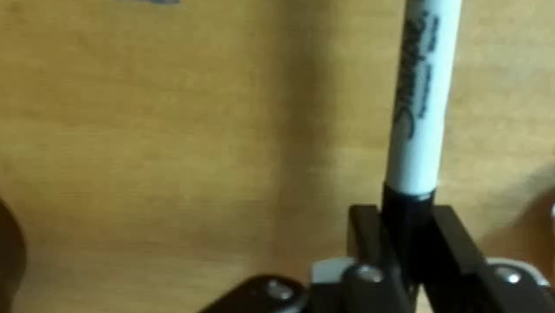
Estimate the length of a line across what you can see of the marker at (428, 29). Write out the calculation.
Real span ≈ 1.1 cm
Edges: (404, 26), (457, 34)
Span in pixels = √((457 − 404)² + (34 − 26)²) = 54 px
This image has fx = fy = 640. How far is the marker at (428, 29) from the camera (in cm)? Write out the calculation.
Distance from the camera = focal length × real span ÷ span in pixels = 640 × 1.1 ÷ 54 = 13.0 cm
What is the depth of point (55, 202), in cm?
18.2
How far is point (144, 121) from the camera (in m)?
0.17
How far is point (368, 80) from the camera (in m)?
0.17
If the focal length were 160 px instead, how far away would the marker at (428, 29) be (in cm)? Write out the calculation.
Distance from the camera = focal length × real span ÷ span in pixels = 160 × 1.1 ÷ 54 = 3.3 cm
